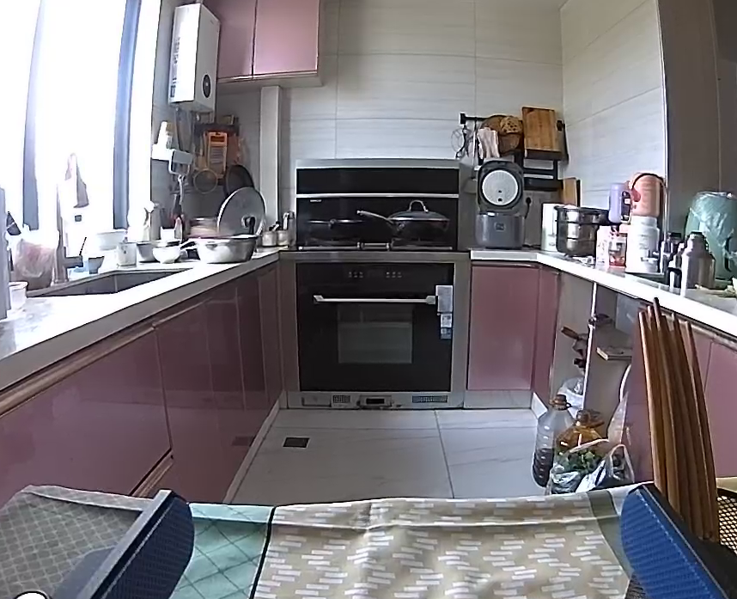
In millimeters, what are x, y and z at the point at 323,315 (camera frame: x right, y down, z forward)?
(-218, 77, 2562)

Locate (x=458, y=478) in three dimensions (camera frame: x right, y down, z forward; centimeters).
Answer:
(33.9, 67.9, 192.0)

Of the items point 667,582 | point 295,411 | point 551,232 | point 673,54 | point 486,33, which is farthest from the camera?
point 486,33

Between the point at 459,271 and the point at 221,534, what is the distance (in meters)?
2.203

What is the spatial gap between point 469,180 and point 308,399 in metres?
1.498

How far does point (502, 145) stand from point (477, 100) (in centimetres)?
32.0

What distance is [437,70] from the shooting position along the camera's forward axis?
113.92 inches

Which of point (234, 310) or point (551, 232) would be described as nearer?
point (234, 310)

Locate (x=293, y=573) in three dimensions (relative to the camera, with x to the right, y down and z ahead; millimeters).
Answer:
(-58, 197, 346)

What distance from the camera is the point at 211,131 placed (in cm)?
277.3

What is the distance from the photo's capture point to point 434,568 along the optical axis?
0.353m

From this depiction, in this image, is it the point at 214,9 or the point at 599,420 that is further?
the point at 214,9

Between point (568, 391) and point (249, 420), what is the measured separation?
50.90 inches

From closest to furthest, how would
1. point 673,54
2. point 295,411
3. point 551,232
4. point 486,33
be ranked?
point 673,54 → point 551,232 → point 295,411 → point 486,33

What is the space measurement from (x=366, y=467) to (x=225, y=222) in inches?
48.40

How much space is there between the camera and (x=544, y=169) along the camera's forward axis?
2915 mm

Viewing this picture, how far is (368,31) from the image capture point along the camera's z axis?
2.863 m

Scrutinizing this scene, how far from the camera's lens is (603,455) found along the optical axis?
56.01 inches

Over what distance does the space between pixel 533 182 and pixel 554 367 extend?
118.5cm

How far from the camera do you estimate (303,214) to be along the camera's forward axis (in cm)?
289.1

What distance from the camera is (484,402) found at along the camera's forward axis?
2.610m

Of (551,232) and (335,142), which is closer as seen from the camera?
(551,232)

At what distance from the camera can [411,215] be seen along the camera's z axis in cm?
263.3
